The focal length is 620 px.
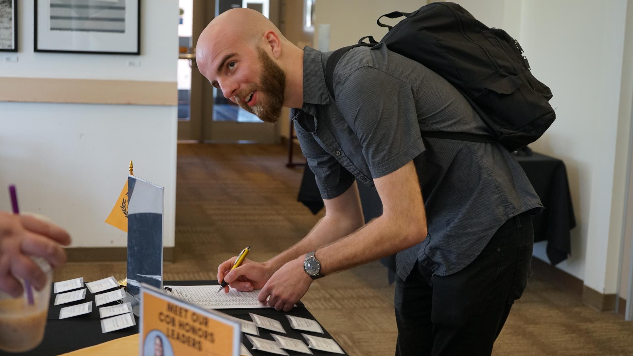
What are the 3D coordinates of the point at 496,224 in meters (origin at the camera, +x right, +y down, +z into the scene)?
(0.42, 0.11, 1.47)

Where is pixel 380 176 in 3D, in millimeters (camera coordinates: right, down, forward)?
(135, -2, 1322)

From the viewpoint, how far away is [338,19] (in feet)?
20.9

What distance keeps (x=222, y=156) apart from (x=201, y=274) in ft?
15.8

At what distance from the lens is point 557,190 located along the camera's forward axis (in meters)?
3.68

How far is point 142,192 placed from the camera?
1.30m

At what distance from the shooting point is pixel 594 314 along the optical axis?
347cm

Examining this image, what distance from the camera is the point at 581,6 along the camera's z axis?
366 cm

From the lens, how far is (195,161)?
8.02 meters

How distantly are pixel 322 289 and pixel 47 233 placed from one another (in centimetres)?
310

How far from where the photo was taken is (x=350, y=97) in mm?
1331

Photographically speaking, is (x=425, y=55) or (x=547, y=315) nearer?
(x=425, y=55)

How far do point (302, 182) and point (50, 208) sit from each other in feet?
5.51

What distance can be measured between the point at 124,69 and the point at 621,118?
9.62 ft

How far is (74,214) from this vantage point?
13.2ft

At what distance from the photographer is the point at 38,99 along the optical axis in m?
3.83

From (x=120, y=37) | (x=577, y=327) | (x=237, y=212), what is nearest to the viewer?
(x=577, y=327)

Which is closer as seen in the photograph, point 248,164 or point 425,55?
point 425,55

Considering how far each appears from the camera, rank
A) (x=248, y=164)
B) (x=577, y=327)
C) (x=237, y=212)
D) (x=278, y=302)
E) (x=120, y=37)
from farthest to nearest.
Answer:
(x=248, y=164), (x=237, y=212), (x=120, y=37), (x=577, y=327), (x=278, y=302)

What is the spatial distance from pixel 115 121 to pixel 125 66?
357 millimetres

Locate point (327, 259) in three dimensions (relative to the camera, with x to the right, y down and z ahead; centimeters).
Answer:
(3, 18, 139)

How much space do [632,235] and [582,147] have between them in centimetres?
60

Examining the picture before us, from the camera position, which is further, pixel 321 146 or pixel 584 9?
pixel 584 9
